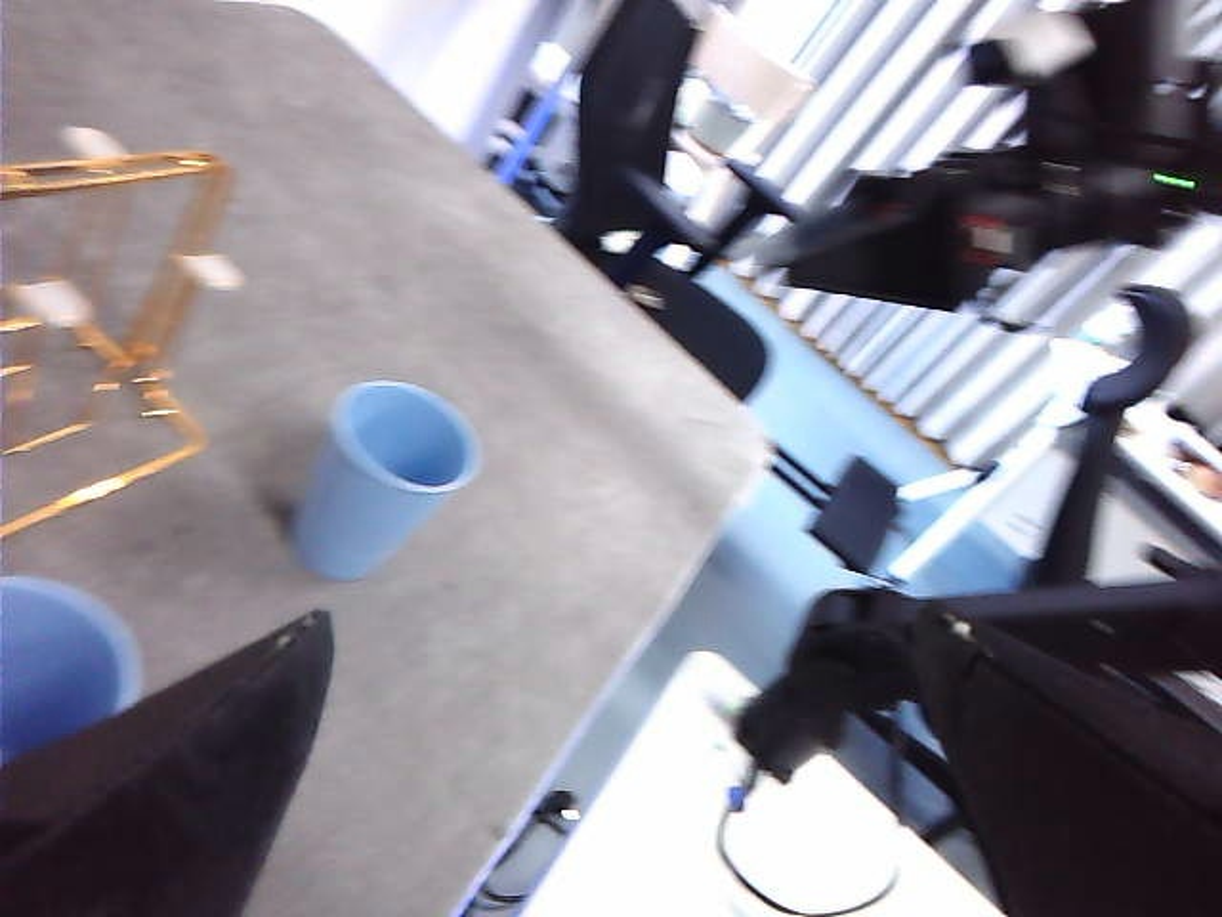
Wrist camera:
To grasp the cup, the gripper must open about 7.4 cm.
A ruler laid along the cup would read about 13.0 cm.
Between the cup and the rack, the one that comes first in depth is the cup.
The rack at (104, 323) and the cup at (382, 478) are 24.4 cm apart.
